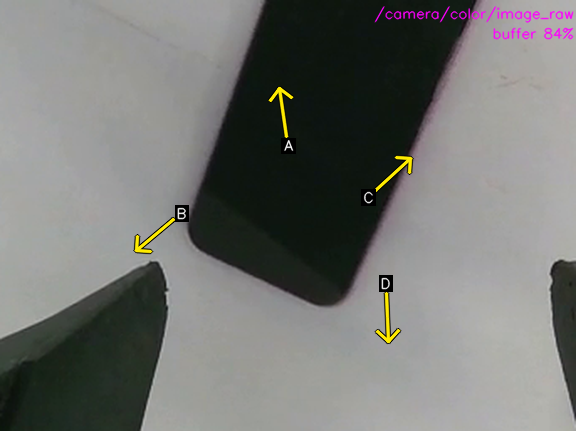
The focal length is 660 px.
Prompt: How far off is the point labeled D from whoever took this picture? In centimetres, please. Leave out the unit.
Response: 26.4

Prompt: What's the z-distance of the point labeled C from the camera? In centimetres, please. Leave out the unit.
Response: 24.4

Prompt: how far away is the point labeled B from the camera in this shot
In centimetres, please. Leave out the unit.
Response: 28.6

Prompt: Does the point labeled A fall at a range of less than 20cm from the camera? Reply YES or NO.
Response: NO.

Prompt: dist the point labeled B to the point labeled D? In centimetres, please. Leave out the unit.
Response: 11.2

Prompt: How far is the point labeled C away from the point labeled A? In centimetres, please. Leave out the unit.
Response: 5.6

